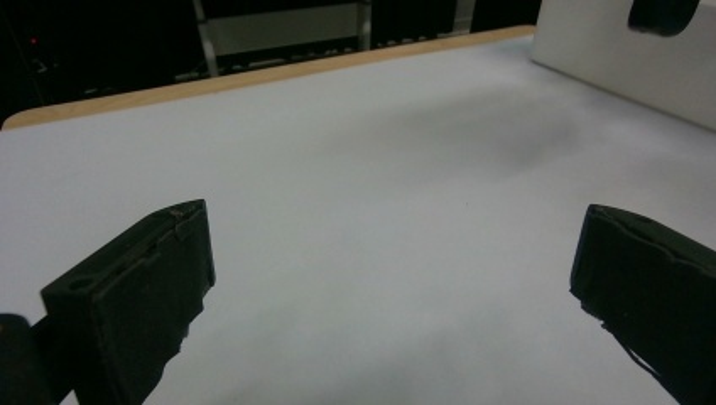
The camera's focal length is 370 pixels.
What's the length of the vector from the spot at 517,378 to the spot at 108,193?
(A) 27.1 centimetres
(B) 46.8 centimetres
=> A
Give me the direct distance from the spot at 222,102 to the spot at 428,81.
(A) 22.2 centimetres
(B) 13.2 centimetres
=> A
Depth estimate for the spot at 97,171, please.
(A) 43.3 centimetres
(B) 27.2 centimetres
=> B
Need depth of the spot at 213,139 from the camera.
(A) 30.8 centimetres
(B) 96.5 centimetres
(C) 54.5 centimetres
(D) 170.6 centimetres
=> A
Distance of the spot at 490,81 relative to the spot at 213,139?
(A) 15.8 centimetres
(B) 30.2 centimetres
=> B
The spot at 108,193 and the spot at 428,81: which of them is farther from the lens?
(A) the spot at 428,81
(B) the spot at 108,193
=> A
